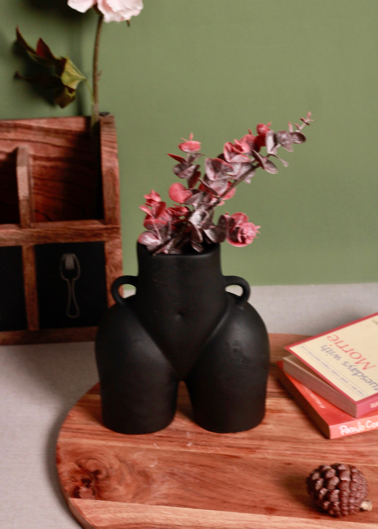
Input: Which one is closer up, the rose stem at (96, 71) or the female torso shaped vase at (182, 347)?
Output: the female torso shaped vase
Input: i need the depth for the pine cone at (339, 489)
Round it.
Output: 69 centimetres
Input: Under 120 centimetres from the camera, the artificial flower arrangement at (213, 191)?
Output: yes
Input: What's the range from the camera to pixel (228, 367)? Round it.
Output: 76 centimetres
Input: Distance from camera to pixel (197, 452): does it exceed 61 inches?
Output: no
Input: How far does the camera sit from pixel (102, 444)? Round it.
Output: 77 centimetres
